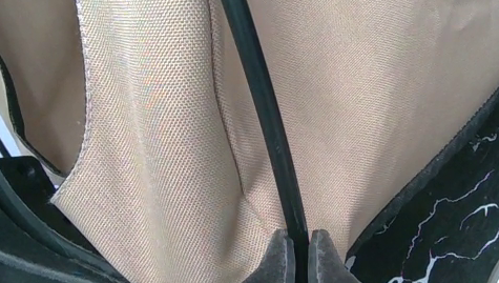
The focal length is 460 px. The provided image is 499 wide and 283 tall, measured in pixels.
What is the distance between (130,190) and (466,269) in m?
0.214

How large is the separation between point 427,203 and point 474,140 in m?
0.056

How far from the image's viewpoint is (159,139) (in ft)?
0.454

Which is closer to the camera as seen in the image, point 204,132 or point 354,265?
point 204,132

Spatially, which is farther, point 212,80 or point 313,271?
point 212,80

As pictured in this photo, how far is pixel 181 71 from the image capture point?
13.1 cm

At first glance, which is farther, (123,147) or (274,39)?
(274,39)

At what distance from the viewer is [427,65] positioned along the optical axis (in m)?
0.192

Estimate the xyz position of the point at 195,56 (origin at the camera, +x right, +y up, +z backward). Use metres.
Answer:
(-0.014, 0.023, -0.130)

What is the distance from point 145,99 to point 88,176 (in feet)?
0.120

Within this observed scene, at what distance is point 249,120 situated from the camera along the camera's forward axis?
0.476ft

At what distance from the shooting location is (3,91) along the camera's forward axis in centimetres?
23.6

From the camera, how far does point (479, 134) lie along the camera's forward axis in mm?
302

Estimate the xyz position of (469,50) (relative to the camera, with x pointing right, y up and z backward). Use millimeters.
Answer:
(110, 46, -218)

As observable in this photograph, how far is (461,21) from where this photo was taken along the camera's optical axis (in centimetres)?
20.5

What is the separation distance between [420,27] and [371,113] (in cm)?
4.4

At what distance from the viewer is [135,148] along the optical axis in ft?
0.471
